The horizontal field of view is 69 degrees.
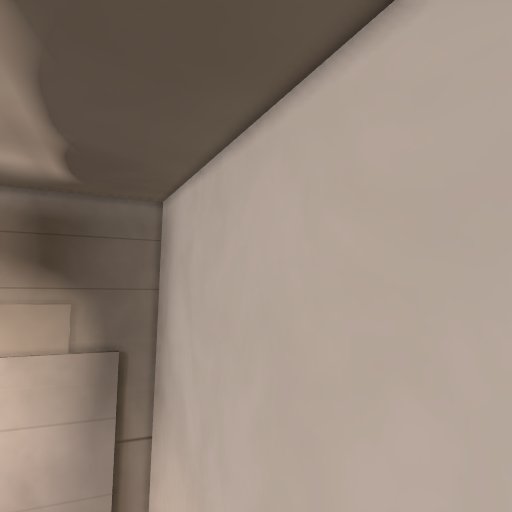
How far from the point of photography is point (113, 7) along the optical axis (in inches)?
17.06

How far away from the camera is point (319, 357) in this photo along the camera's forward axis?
0.51 m

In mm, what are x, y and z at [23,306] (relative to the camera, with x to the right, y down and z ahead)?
(-1037, 225, 1654)

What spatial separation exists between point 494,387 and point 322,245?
0.891 feet

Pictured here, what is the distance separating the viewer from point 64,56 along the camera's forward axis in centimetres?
54.5

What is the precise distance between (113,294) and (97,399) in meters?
0.50

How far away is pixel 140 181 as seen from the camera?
4.646ft

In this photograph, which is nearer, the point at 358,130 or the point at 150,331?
the point at 358,130

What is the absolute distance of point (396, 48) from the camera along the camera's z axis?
0.40 m

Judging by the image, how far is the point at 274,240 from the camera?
655mm

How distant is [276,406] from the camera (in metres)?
0.62

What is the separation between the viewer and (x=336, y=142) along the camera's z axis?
0.49m

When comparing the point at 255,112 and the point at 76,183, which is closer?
the point at 255,112

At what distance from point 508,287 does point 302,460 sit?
0.39 meters

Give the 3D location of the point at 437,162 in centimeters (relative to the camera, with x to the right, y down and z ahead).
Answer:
(16.7, -8.6, 34.1)

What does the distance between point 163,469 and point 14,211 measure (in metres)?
1.29

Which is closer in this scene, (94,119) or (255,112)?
(255,112)

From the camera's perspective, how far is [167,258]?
5.578ft

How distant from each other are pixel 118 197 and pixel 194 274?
2.810ft

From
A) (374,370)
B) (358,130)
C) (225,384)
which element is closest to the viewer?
(374,370)

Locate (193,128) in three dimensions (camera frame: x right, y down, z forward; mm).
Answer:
(-138, -282, 821)

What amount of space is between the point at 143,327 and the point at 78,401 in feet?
1.42

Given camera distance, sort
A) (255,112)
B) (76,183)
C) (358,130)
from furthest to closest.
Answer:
(76,183)
(255,112)
(358,130)
